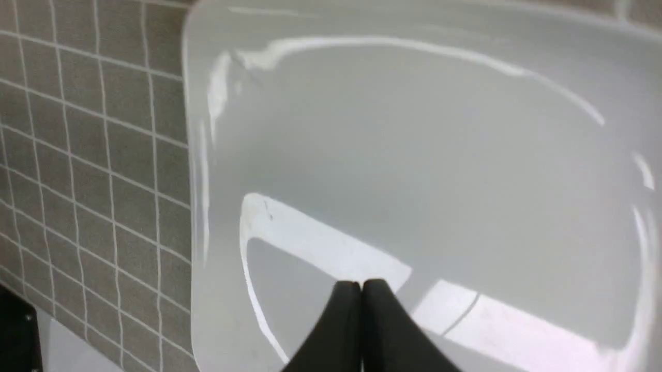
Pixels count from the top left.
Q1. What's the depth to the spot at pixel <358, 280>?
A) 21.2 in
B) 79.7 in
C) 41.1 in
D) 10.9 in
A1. D

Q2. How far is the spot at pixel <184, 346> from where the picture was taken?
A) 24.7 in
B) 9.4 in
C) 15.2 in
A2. C

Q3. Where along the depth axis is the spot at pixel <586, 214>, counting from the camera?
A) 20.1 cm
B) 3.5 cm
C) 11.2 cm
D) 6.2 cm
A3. A

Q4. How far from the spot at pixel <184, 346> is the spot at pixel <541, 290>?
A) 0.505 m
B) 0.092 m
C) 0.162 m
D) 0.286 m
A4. D

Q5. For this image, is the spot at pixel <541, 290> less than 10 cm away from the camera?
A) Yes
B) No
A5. B

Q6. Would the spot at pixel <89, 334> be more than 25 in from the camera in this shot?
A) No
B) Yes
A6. A

